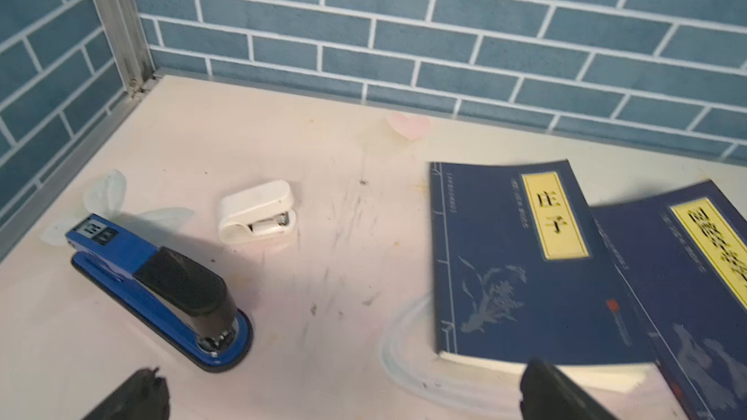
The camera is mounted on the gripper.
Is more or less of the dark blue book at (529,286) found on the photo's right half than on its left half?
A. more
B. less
A.
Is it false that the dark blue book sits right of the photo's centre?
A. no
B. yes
A.
